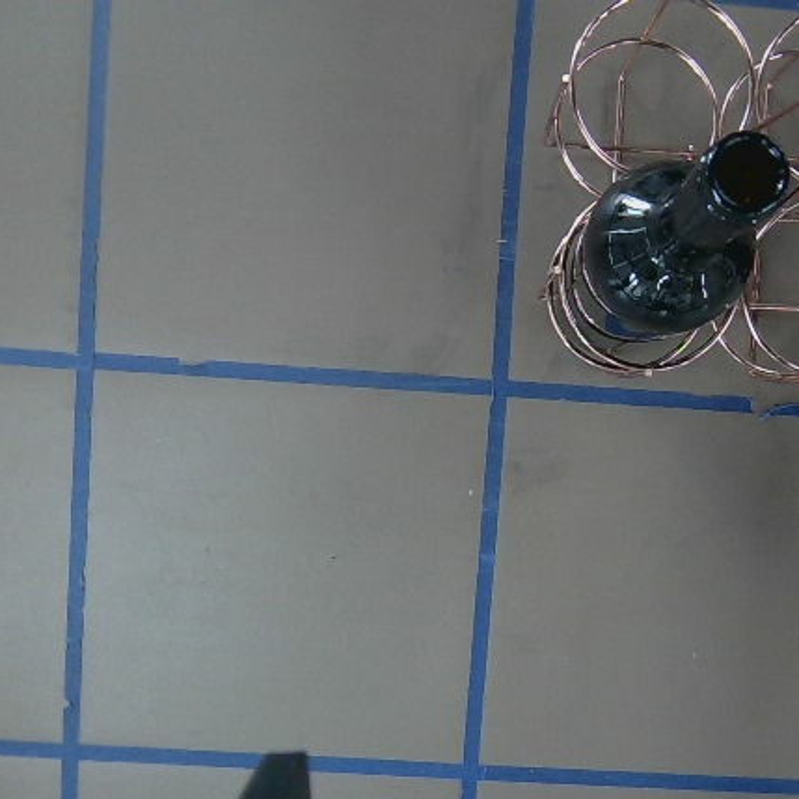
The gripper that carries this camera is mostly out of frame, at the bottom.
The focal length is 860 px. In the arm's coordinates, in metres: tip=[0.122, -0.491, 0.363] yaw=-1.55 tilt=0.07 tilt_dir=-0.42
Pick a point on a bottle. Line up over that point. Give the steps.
Bottle: at (671, 231)
Where the gripper would land: (506, 526)
Offset right in the image ≈ 0.058 m
Offset up in the image ≈ 0.135 m
Image right, in the arm's axes = (cos(yaw), sin(yaw)) = (cos(-1.55), sin(-1.55)) = (0.021, -1.000)
Image up, in the arm's axes = (-sin(yaw), cos(yaw)) = (1.000, 0.021)
Move = offset right · image right + offset up · image up = 0.058 · (0.021, -1.000) + 0.135 · (1.000, 0.021) = (0.136, -0.055) m
Target = tip + move = (0.122, -0.491) + (0.136, -0.055) = (0.258, -0.546) m
Distance to move = √(0.136² + (-0.055)²) = 0.147 m
Lined up already (within 0.02 m)? 0.147 ≥ 0.02, so no
